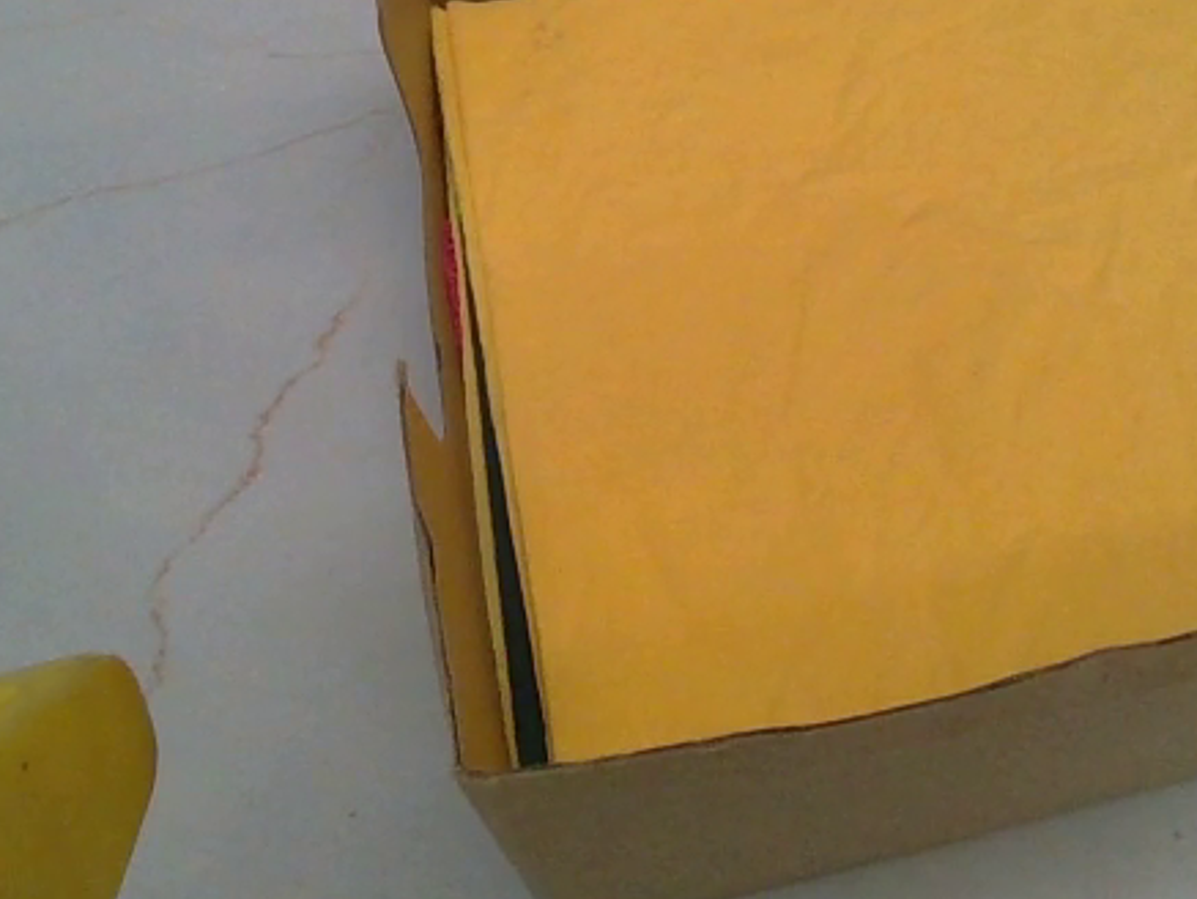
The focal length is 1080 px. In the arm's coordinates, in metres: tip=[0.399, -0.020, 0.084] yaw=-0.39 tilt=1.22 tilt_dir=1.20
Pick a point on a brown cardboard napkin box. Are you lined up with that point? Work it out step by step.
Brown cardboard napkin box: at (672, 829)
Spot straight below the gripper: (696, 793)
Error right in the picture ≈ -0.004 m
Error up in the picture ≈ 0.001 m
Picture right, in the arm's axes = (cos(yaw), sin(yaw)) = (cos(-0.39), sin(-0.39)) = (0.925, -0.380)
Picture up, in the arm's axes = (-sin(yaw), cos(yaw)) = (0.380, 0.925)
Move = error right * picture right + error up * picture up = -0.004 * (0.925, -0.380) + 0.001 * (0.380, 0.925) = (-0.003, 0.002) m
New position = tip + move = (0.399, -0.020) + (-0.003, 0.002) = (0.396, -0.018) m
Distance to move = sqrt((-0.003)^2 + 0.002^2) = 0.004 m
Lined up (within 0.02 m)? 0.004 < 0.02, so yes
